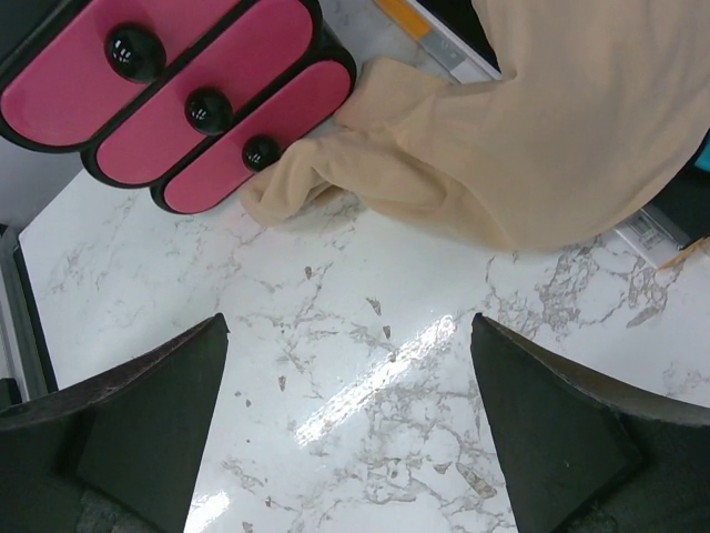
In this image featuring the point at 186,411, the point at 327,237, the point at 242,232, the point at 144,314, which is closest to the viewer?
the point at 186,411

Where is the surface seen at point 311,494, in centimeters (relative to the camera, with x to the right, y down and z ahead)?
(-2.9, 15.6, 29.6)

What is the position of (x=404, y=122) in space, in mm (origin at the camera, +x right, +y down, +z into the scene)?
(32, -90, 271)

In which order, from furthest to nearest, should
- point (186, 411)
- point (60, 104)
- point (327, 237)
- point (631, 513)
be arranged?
point (327, 237), point (60, 104), point (186, 411), point (631, 513)

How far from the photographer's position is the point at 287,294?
34.1 centimetres

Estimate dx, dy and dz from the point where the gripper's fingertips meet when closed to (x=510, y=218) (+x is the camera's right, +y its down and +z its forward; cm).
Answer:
(8.4, -4.6, 7.7)

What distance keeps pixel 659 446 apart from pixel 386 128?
0.25m

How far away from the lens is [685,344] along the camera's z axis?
0.23 m

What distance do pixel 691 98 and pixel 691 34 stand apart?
2.7 centimetres

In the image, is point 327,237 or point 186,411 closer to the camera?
point 186,411

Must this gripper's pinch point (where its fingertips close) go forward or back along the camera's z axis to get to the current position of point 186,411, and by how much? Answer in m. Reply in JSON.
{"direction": "back", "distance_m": 0.034}

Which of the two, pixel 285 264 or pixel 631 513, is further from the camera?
pixel 285 264

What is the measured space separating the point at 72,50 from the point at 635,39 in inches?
10.98

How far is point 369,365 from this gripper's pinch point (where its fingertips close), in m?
0.16

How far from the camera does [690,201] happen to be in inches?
8.69

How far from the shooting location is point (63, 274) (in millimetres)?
458

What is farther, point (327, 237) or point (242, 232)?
point (242, 232)

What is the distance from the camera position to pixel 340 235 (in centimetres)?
33.4

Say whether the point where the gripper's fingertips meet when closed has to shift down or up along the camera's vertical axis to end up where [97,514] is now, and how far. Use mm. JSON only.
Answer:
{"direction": "down", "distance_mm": 23}

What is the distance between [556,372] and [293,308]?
0.26 metres

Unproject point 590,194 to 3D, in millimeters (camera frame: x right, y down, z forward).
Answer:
(118, -36, 214)

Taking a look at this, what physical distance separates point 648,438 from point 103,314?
459 mm

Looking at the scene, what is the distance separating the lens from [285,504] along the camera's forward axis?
0.30 metres

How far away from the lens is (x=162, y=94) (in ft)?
0.90

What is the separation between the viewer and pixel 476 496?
256 mm

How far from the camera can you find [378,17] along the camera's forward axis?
0.37 metres

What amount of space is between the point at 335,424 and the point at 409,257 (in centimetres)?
12.8
